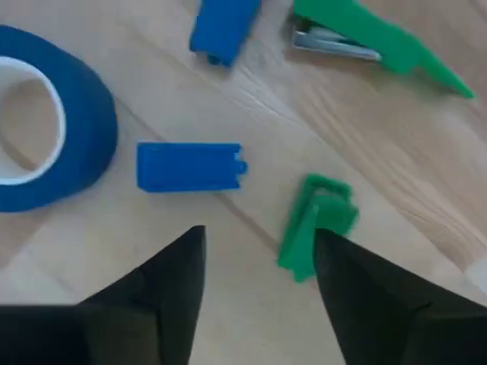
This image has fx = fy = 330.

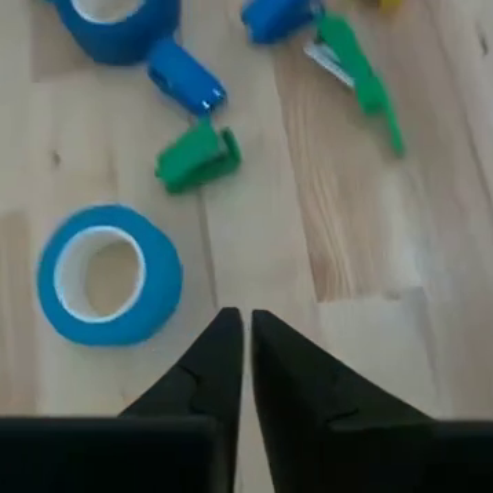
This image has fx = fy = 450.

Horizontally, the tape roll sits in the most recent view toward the left.
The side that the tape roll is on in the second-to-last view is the left.
